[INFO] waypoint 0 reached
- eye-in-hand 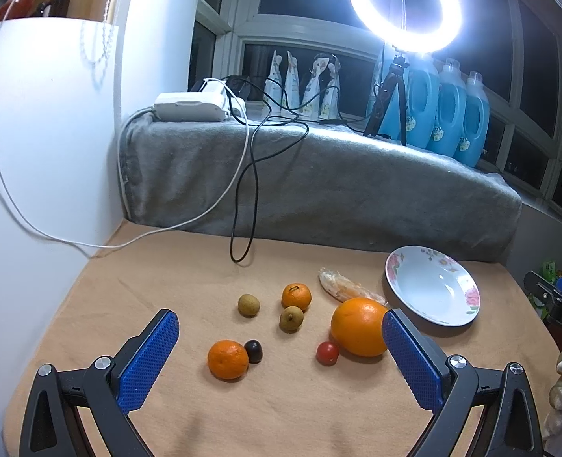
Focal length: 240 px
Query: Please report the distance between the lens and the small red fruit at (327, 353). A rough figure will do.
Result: About 9 inches.
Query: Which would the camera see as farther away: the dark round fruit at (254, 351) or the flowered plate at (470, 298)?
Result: The flowered plate.
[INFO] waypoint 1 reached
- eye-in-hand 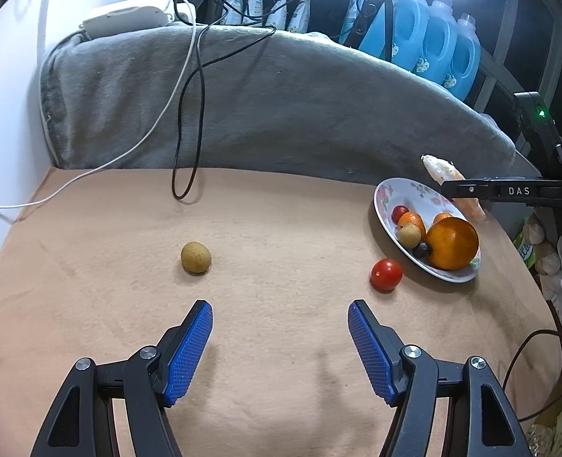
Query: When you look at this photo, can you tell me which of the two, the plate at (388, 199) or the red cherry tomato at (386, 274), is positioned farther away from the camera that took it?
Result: The plate is further.
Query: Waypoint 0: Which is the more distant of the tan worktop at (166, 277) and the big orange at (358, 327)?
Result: The tan worktop is the more distant one.
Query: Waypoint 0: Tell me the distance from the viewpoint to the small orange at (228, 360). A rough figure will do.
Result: 8 inches or so.
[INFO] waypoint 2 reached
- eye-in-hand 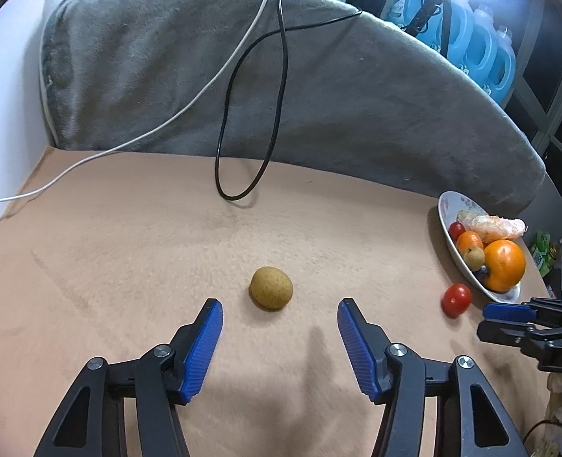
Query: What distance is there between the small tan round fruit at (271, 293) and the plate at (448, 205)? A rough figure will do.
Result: Looks like 11 inches.
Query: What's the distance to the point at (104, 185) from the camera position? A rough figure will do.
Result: That's 7 inches.
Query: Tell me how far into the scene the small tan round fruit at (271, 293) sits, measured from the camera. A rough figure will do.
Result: Roughly 5 inches.
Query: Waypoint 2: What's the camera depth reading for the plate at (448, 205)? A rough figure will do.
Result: Maybe 11 inches.
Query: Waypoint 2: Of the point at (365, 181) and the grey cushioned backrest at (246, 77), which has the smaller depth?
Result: The grey cushioned backrest at (246, 77) is the nearer one.
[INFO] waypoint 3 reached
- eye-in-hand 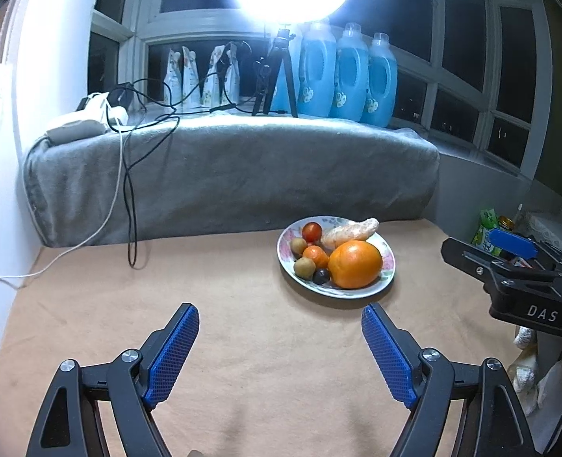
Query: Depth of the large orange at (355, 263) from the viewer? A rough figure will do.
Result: The camera is 11 inches from the large orange at (355, 263).
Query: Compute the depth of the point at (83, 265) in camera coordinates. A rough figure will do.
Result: Looks like 12 inches.
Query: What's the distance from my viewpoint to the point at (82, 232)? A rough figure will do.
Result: Maybe 13 inches.
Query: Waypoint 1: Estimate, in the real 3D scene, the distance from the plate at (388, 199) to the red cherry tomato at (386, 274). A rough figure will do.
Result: It comes to 5 inches.
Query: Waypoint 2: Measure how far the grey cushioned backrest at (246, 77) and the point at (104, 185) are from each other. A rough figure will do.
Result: The distance is about 6 inches.
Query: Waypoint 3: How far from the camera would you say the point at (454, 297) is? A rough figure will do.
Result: Roughly 12 inches from the viewpoint.
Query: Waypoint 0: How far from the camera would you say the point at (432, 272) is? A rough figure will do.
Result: Estimated at 14 inches.
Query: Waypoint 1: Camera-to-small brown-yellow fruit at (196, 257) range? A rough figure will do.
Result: Looks like 7 inches.
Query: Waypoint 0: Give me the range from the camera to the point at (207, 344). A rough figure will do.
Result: Looks like 9 inches.
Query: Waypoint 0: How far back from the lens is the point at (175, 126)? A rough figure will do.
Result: Maybe 13 inches.
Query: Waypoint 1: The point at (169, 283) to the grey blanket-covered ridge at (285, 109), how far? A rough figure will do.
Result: It comes to 9 inches.
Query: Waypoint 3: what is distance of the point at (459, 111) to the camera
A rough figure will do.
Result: The depth is 48 inches.
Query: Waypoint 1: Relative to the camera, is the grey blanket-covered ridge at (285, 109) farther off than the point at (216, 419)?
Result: Yes
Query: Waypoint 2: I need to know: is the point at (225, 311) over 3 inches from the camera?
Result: Yes
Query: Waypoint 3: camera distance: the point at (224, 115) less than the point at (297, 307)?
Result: No
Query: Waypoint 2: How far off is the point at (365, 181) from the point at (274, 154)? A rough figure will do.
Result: It comes to 5 inches.
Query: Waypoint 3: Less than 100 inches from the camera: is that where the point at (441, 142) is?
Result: Yes
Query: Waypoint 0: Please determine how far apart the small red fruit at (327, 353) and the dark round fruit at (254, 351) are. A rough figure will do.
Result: Around 3 inches.
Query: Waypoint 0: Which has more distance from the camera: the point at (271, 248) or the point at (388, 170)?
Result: It would be the point at (271, 248).
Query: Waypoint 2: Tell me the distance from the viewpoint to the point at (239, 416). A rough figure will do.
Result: The depth is 4 inches.
